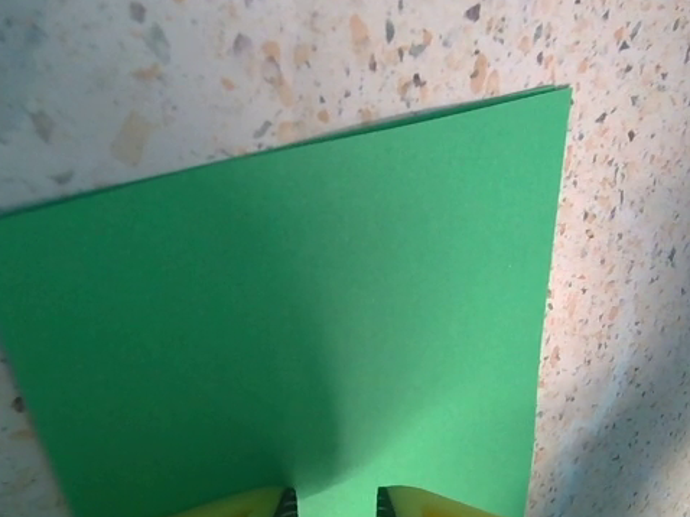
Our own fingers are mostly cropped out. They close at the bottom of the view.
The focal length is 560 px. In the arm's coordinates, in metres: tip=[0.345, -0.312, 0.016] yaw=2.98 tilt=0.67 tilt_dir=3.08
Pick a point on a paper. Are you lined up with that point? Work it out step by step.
Paper: pixel (285, 290)
Where the gripper would land if lowered straight down: (317, 495)
Gap right in the image ≈ -0.004 m
Gap up in the image ≈ 0.039 m
Image right, in the arm's axes = (cos(yaw), sin(yaw)) = (cos(2.98), sin(2.98)) = (-0.987, 0.161)
Image up, in the arm's axes = (-sin(yaw), cos(yaw)) = (-0.161, -0.987)
Move = gap right · image right + gap up · image up = -0.004 · (-0.987, 0.161) + 0.039 · (-0.161, -0.987) = (-0.002, -0.039) m
Target = tip + move = (0.345, -0.312) + (-0.002, -0.039) = (0.343, -0.351) m
Distance to move = √((-0.002)² + (-0.039)²) = 0.039 m
Lined up (within 0.02 m)? 0.039 ≥ 0.02, so no
